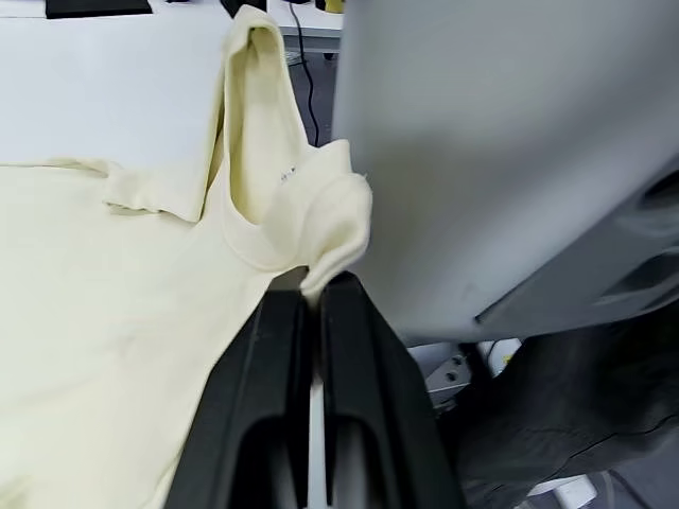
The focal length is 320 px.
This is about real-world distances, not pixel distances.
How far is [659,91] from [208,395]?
0.142 metres

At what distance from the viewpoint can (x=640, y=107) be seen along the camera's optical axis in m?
0.094

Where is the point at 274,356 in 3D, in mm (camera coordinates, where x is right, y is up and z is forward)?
(-13, -17, 62)

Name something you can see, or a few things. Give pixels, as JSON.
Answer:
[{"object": "T-shirt", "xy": [118, 308]}]

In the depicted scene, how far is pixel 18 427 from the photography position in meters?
0.171

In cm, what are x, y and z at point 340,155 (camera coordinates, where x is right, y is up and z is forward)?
(0.0, 3.7, 10.4)

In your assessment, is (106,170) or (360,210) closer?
(360,210)

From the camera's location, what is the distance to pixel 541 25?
0.091 m

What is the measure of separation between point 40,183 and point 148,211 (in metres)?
0.119

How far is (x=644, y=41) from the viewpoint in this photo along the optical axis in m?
0.084

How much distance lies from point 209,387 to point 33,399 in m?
0.198

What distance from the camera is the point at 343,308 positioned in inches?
2.70

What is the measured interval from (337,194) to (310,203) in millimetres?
13

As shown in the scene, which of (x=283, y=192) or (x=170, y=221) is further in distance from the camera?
(x=170, y=221)

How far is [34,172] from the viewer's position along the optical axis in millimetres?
288

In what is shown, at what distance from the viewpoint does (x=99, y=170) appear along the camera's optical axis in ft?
0.961

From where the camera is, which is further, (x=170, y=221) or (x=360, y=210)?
(x=170, y=221)

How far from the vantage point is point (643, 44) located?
0.279 ft
